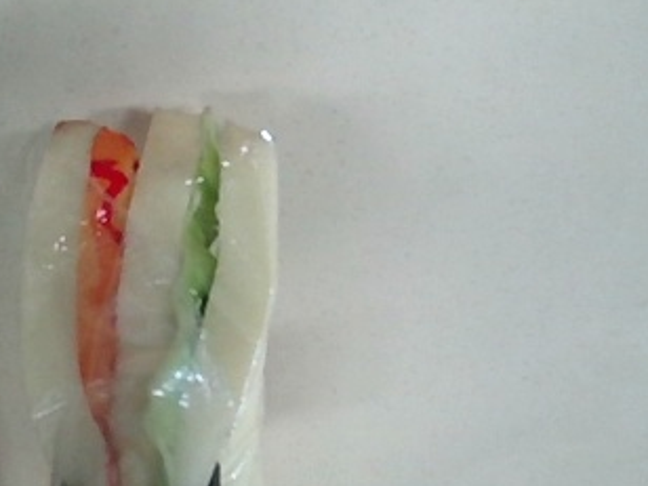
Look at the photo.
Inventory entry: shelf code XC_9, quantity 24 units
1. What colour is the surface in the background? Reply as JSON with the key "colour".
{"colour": "light grey"}
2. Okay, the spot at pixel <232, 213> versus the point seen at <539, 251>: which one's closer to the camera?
spot at pixel <232, 213>
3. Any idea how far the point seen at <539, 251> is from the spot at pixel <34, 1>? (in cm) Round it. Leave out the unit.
14
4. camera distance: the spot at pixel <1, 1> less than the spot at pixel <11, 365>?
Yes.
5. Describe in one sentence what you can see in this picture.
A plastic-wrapped sandwich with white bread and orange-red and green fillings lies on a plain, pale surface.
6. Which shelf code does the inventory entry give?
The shelf code given is XC_9.
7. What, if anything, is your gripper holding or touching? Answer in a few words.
Nothing that can be clearly seen.
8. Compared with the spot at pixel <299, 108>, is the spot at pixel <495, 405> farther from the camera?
Yes.
